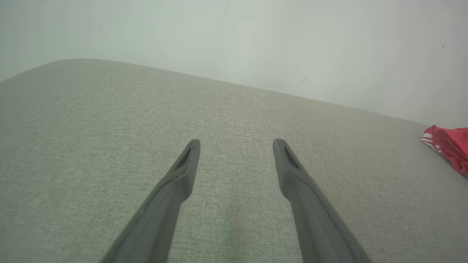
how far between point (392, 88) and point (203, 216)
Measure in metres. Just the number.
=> 0.732
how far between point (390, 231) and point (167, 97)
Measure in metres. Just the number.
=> 0.312
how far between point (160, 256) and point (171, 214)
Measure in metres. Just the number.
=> 0.015
